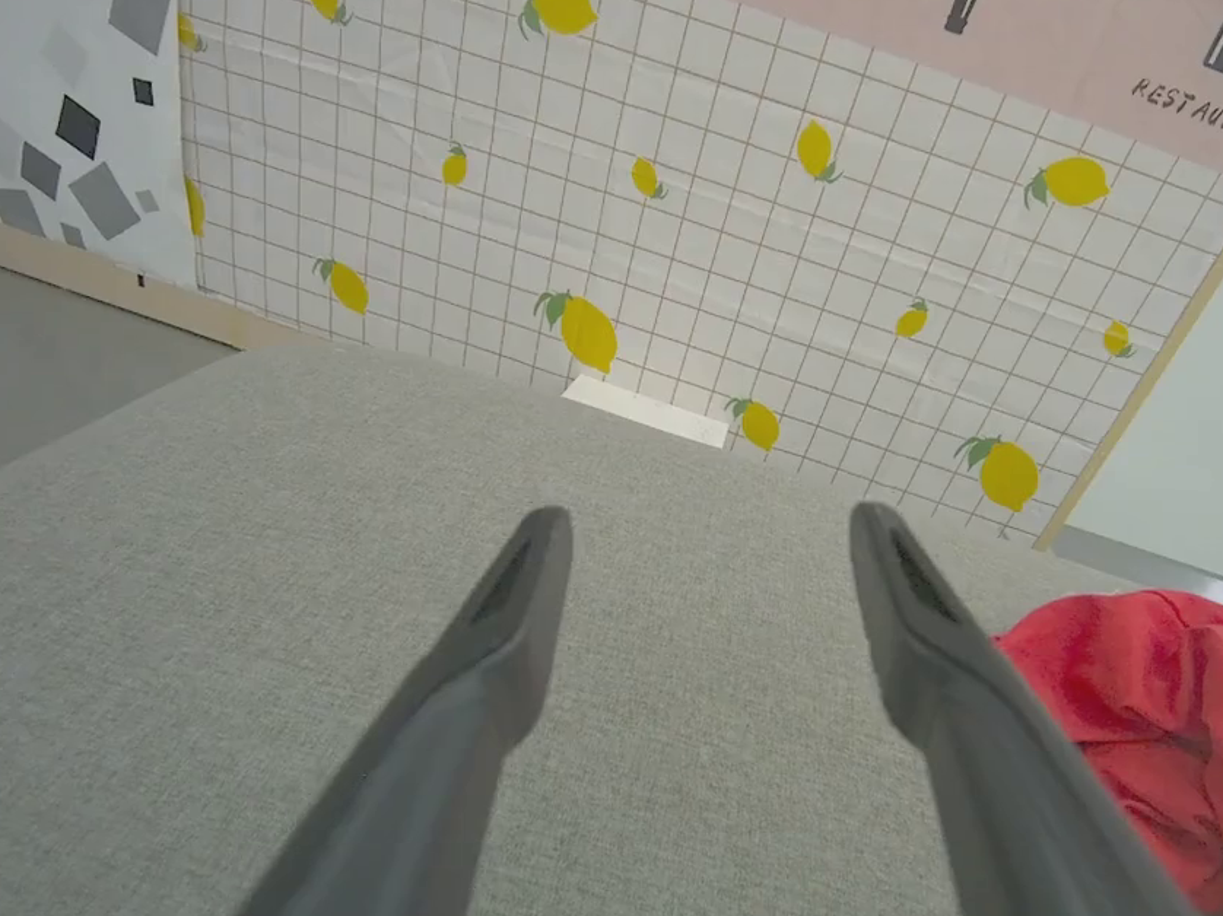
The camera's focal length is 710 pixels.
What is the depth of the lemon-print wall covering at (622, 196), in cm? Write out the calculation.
True size: about 124.1 cm
Edges: (180, 64), (1155, 355)
Apparent size = sqrt((1155 - 180)^2 + (355 - 64)^2) = 1017 px
Depth = focal length * true size / apparent size = 710 * 124.1 / 1017 = 86.6 cm
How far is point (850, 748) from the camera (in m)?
0.263
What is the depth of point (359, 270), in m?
0.956
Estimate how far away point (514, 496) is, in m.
0.345
